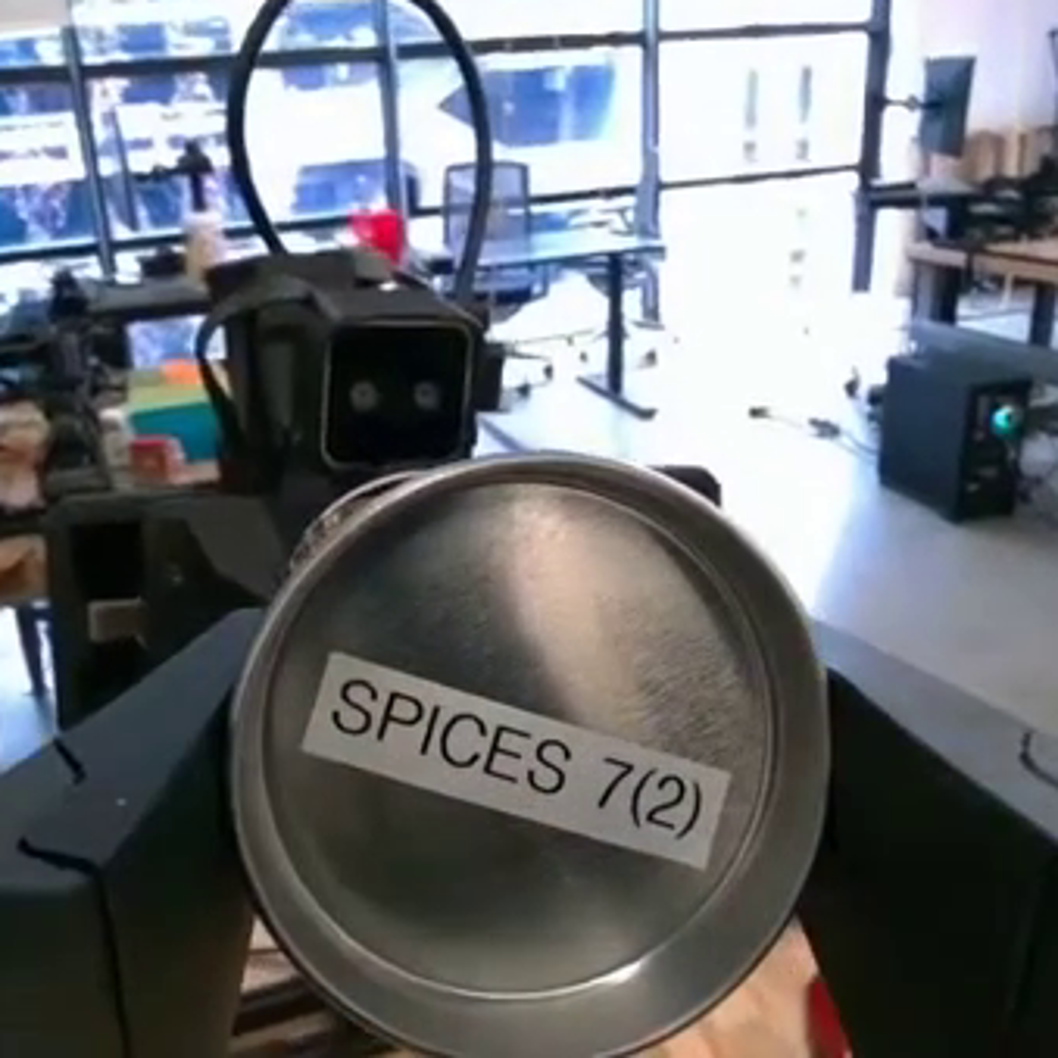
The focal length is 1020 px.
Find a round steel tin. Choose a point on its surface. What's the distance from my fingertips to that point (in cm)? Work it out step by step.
Where the fingertips would meet: at (533, 662), depth ≈ 10.9 cm
Round steel tin: at (535, 700), depth ≈ 8.5 cm
Ahead = object depth - fingertip depth = 8.5 - 10.9 = -2.4 cm
Right of the fingertips ≈ -0.2 cm
Down from the fingertips ≈ -0.1 cm
Distance = sqrt(ahead^2 + right^2 + down^2) = sqrt((-2.4)^2 + (-0.2)^2 + (-0.1)^2) = 2.4 cm
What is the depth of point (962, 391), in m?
3.397
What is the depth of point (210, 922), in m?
0.079
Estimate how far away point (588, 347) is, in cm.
529.6
